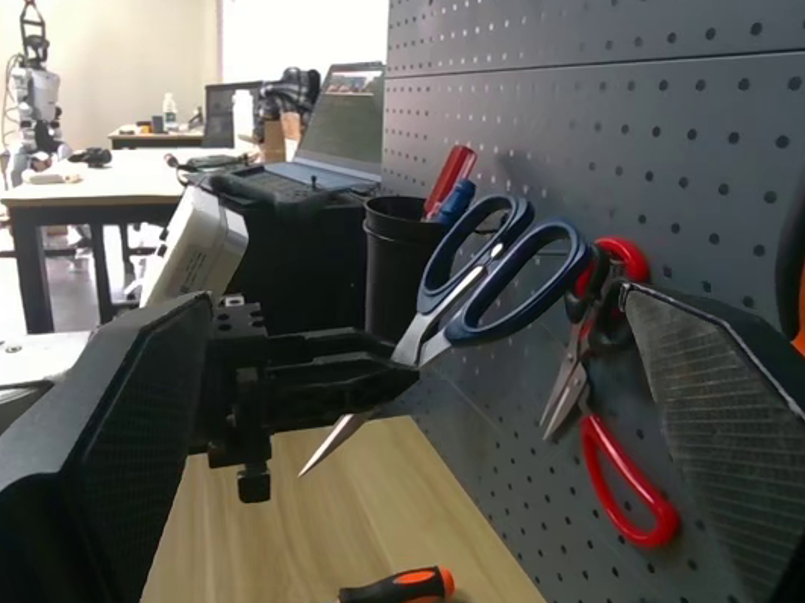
the screwdriver near 404,593 distance from lens (cm) ... 42.1
Euclidean distance the screwdriver near 404,593 to the scissors near 602,331 (cm) ... 23.9
physical length of the handle near 595,434 (cm) ... 6.8
